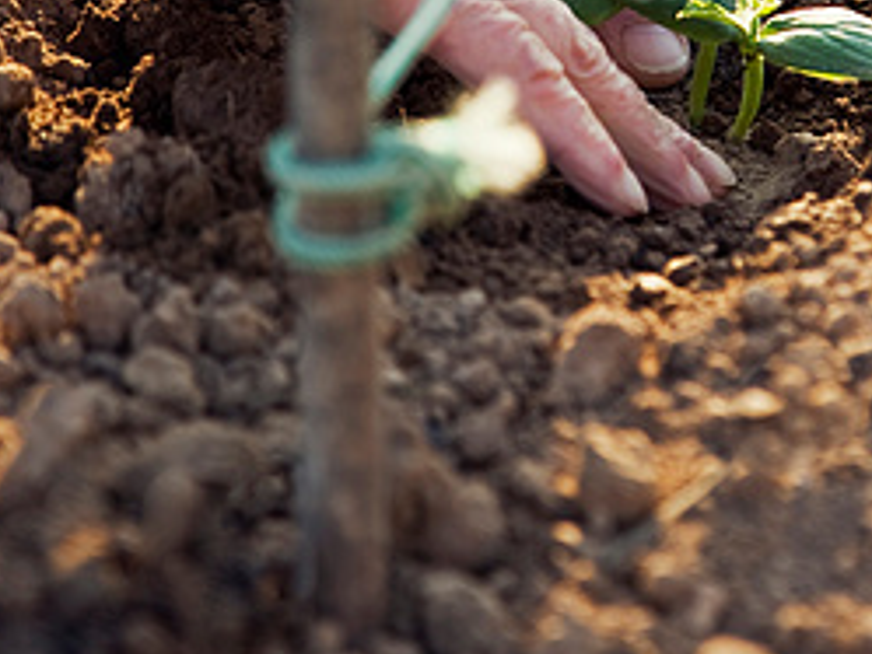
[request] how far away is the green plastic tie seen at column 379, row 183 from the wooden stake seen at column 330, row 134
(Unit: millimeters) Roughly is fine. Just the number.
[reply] 15
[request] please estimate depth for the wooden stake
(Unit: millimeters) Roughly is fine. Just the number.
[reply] 629
